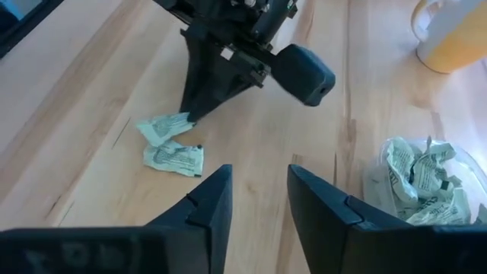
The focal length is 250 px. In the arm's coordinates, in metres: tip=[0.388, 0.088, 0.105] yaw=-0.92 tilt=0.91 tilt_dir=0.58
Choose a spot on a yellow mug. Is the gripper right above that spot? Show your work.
Yellow mug: at (452, 46)
Going straight down, the gripper lands at: (243, 229)
Error right in the image ≈ 0.255 m
Error up in the image ≈ 0.212 m
Image right, in the arm's axes = (cos(yaw), sin(yaw)) = (cos(-0.92), sin(-0.92)) = (0.606, -0.796)
Image up, in the arm's axes = (-sin(yaw), cos(yaw)) = (0.796, 0.606)
Move = error right · image right + error up · image up = 0.255 · (0.606, -0.796) + 0.212 · (0.796, 0.606) = (0.323, -0.075) m
Target = tip + move = (0.388, 0.088) + (0.323, -0.075) = (0.711, 0.013) m
Distance to move = √(0.323² + (-0.075)²) = 0.332 m
Lined up (within 0.02 m)? 0.332 ≥ 0.02, so no
